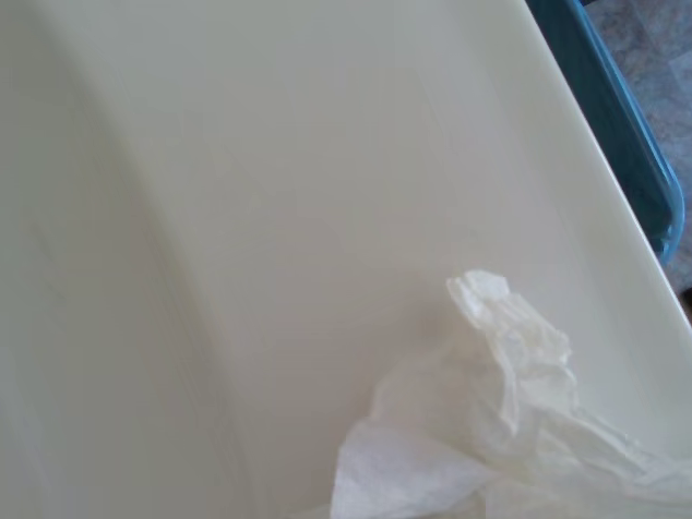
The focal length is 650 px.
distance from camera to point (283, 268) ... 0.197 m
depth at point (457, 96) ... 0.199 m
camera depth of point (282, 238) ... 0.197 m
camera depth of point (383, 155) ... 0.198 m
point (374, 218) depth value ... 0.197 m
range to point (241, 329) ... 0.195 m
